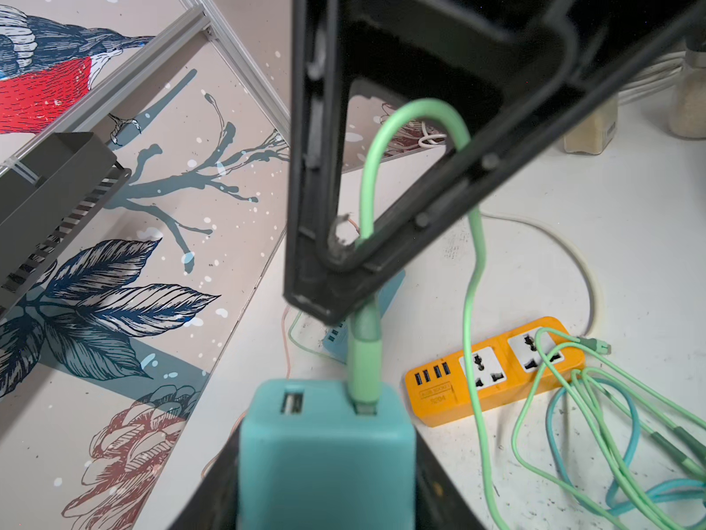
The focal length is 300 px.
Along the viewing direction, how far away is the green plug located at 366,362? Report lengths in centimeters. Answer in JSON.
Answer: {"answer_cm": 7.1}
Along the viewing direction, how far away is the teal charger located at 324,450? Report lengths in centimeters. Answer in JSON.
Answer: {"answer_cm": 6.3}
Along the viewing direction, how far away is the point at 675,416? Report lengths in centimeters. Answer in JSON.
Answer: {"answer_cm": 25.5}
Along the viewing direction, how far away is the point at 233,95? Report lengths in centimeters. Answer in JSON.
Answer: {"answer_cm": 66.6}
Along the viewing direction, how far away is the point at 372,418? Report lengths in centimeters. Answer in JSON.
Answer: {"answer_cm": 6.9}
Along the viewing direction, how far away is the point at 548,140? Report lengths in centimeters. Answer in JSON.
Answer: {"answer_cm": 5.4}
